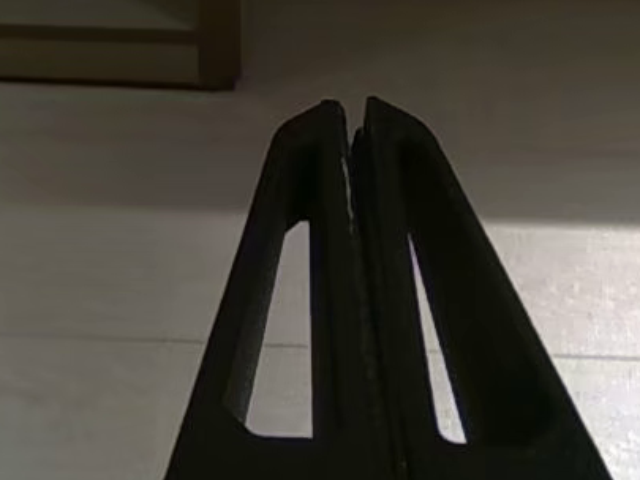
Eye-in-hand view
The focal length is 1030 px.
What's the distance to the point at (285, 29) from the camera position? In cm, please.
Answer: 95.3 cm, roughly.
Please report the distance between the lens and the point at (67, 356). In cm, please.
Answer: It's roughly 77.7 cm from the lens.
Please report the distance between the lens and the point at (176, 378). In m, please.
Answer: Close to 0.771 m.
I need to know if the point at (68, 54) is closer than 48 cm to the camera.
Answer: No
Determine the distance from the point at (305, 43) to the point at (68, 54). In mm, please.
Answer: It comes to 218 mm.
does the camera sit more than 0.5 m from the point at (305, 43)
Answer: Yes
